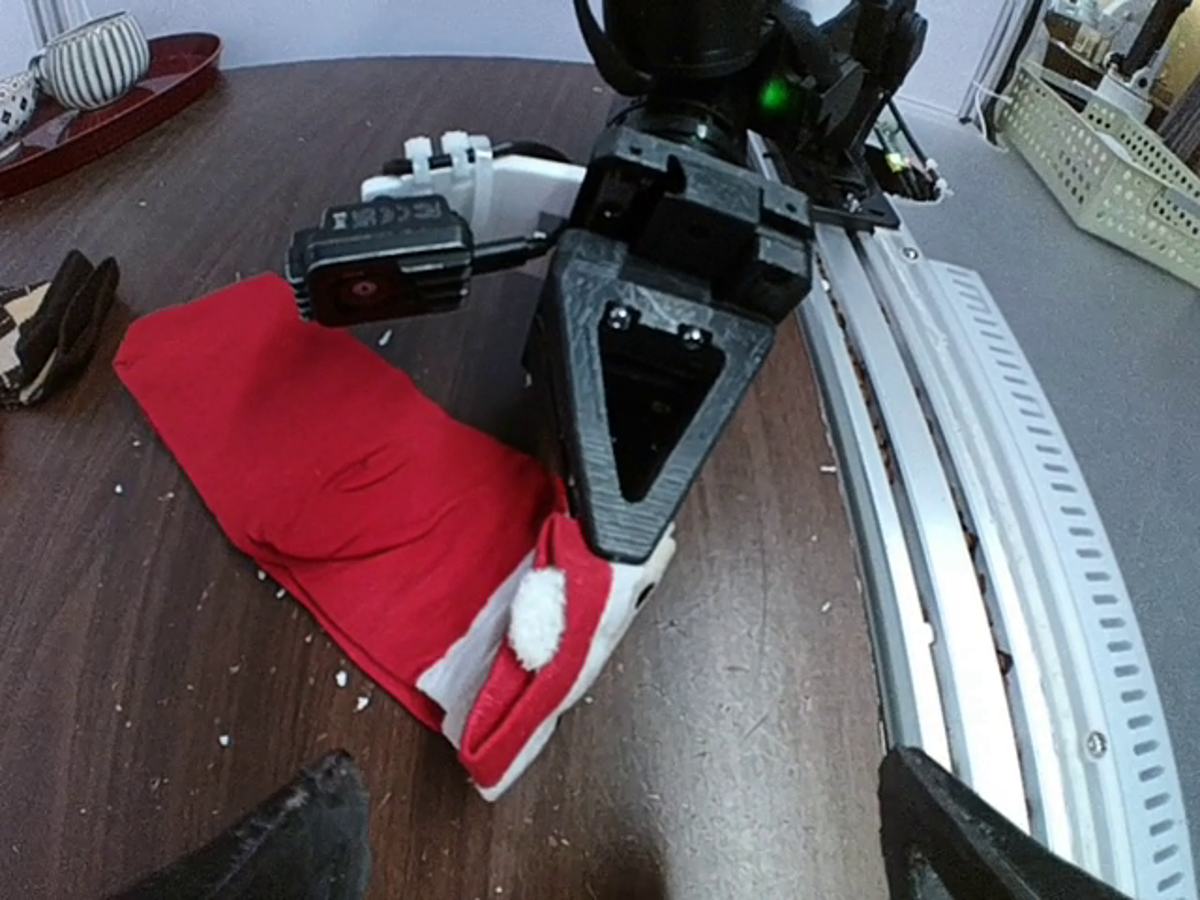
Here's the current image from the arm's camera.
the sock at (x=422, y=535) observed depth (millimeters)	191
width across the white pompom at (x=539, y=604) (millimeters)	12
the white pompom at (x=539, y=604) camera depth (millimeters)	139
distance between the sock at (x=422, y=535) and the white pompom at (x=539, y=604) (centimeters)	7
